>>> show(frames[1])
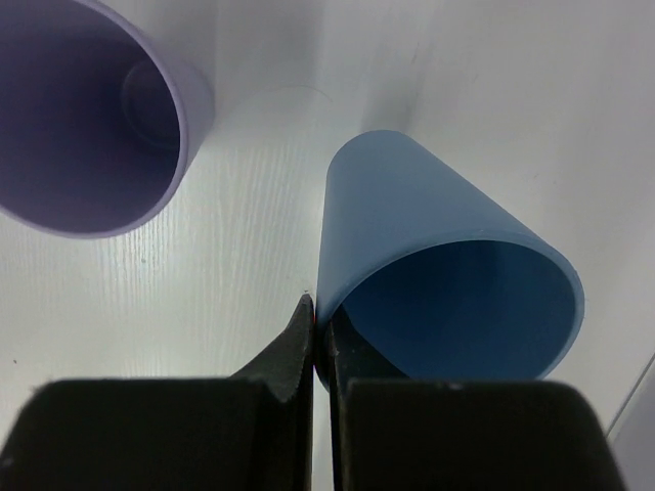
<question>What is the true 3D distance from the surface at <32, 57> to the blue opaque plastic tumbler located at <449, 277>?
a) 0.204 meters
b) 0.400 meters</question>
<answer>a</answer>
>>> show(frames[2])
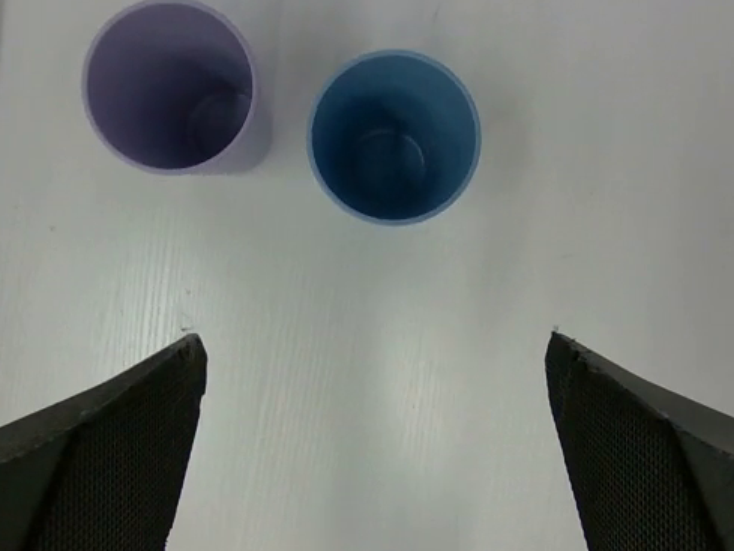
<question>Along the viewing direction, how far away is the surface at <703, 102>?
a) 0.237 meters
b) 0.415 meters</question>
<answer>b</answer>
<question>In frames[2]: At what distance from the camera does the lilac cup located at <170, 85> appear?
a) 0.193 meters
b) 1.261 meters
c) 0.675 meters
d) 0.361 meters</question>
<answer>d</answer>
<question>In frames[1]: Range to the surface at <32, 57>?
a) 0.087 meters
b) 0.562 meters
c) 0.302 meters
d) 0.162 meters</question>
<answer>d</answer>
